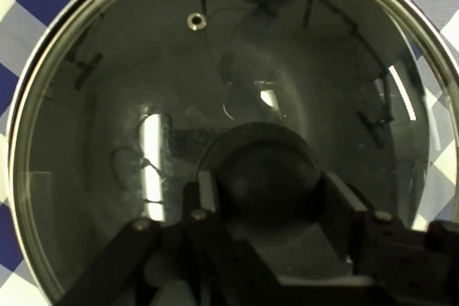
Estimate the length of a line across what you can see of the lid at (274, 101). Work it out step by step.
True size ~ 24.1 cm
Edge pixels: (9, 150), (457, 69)
Apparent size = sqrt((457 - 9)**2 + (150 - 69)**2) = 455 px
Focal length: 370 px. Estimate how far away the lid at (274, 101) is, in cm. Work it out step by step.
Distance = focal length * true size / apparent size = 370 * 24.1 / 455 = 19.6 cm
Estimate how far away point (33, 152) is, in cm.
20.3
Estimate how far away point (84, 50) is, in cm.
19.8
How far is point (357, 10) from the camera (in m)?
0.20
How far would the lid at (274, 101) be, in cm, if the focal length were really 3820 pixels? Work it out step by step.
Distance = focal length * true size / apparent size = 3820 * 24.1 / 455 = 202.3 cm
